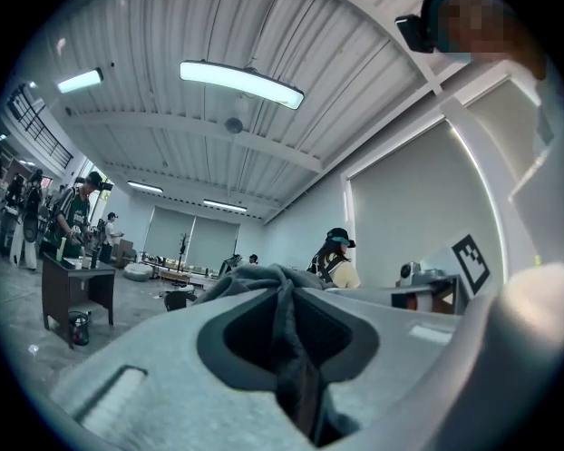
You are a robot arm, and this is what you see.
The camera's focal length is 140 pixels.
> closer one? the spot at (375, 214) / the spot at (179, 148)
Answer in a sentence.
Measured from the camera, the closer of the spot at (375, 214) and the spot at (179, 148) is the spot at (375, 214).
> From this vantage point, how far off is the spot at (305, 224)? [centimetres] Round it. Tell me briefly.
The spot at (305, 224) sits 276 cm from the camera.
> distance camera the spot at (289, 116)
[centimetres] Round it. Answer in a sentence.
Relative to the camera, the spot at (289, 116) sits at a depth of 147 cm.
